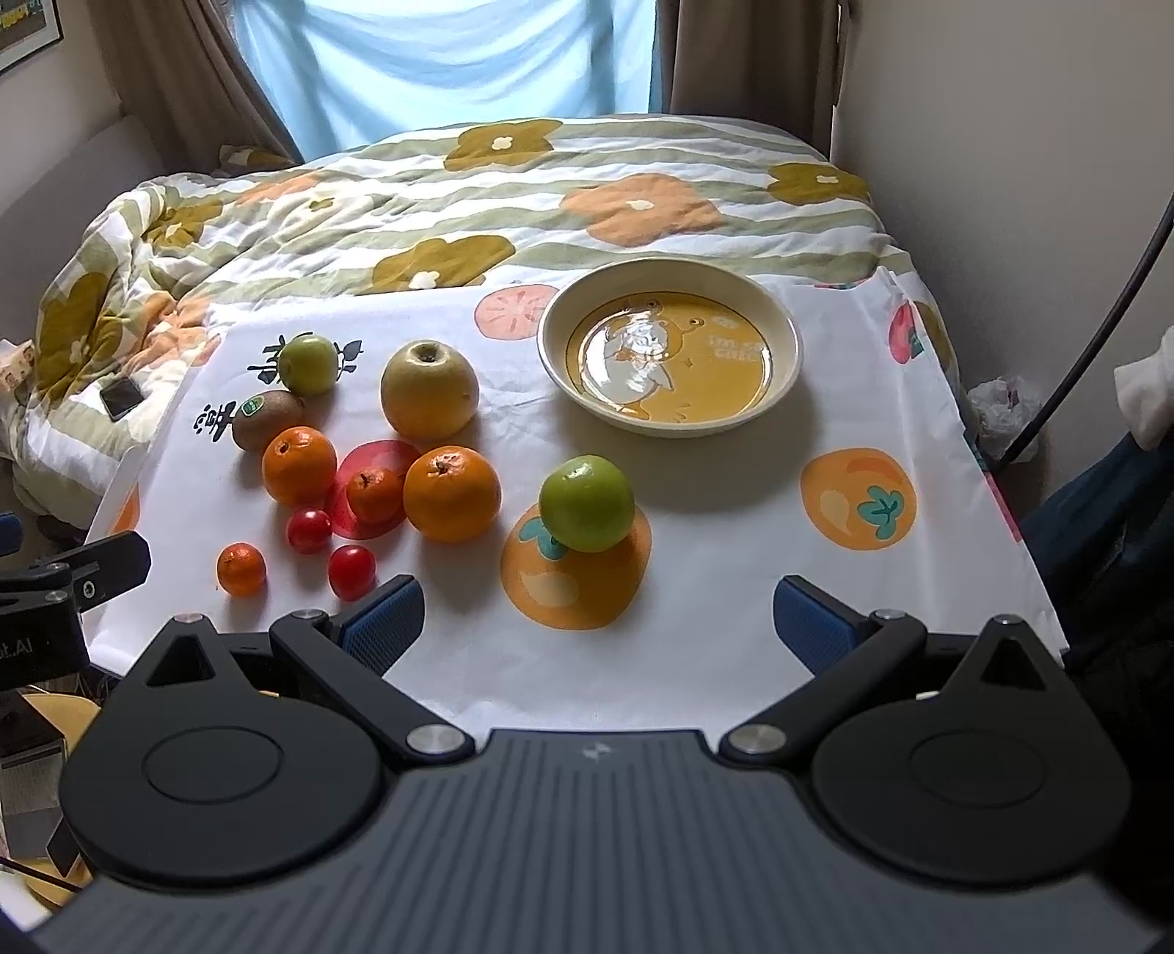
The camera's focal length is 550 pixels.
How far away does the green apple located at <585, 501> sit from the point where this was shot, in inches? 11.7 in
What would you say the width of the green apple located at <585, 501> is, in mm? 53 mm
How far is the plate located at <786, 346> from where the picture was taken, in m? 0.391 m
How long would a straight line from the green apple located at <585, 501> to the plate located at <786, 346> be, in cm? 20.6 cm
